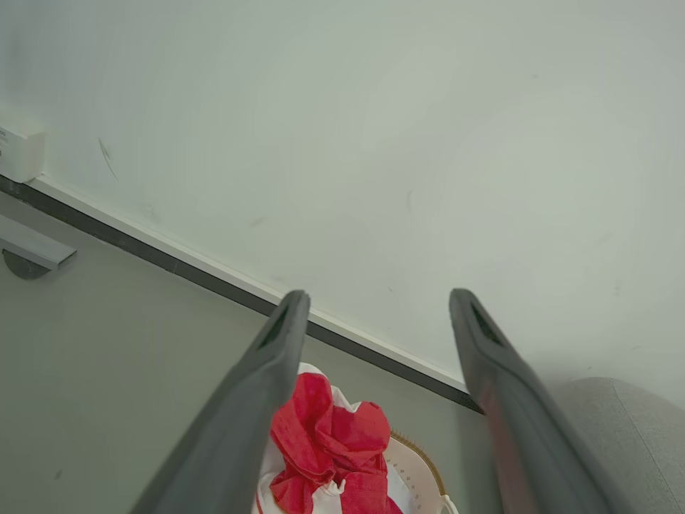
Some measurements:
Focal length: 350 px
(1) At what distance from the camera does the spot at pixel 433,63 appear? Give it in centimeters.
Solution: approximately 47.8 cm
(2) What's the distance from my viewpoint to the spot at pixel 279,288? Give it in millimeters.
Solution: approximately 710 mm
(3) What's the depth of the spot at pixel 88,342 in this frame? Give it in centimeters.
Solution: approximately 54.7 cm
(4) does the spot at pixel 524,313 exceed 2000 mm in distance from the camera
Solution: no
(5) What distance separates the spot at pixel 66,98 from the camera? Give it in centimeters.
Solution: approximately 57.5 cm
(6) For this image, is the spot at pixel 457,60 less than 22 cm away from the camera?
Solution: no
